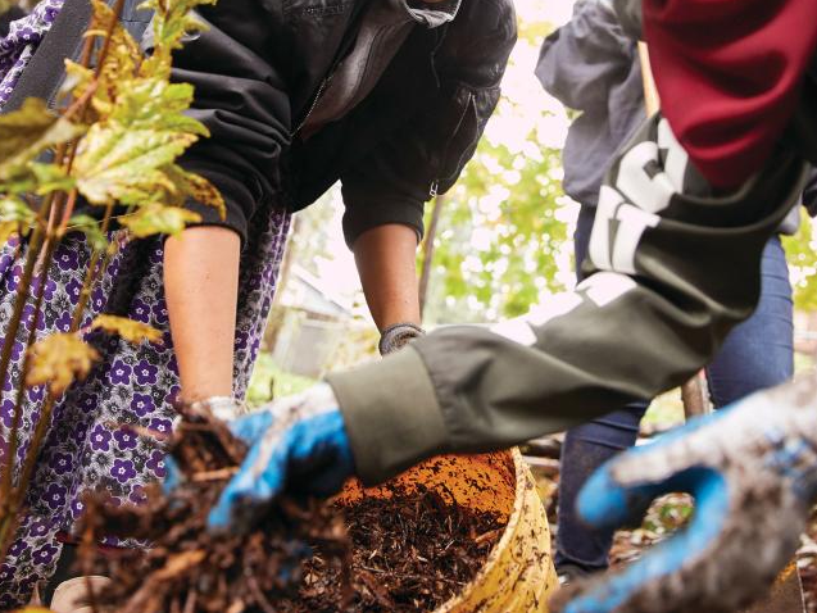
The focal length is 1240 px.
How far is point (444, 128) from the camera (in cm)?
171.6
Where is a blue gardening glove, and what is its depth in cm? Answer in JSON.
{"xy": [284, 457], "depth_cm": 96.7}
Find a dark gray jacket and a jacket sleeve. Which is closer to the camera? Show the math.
Dark gray jacket: at (312, 39), depth ≈ 138.5 cm
Jacket sleeve: at (595, 327), depth ≈ 109.6 cm
Comparison: 109.6 < 138.5
Closer to the camera: jacket sleeve
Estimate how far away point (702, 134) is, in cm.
112.0
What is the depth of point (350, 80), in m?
1.506
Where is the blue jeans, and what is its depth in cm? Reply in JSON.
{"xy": [726, 386], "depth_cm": 182.1}
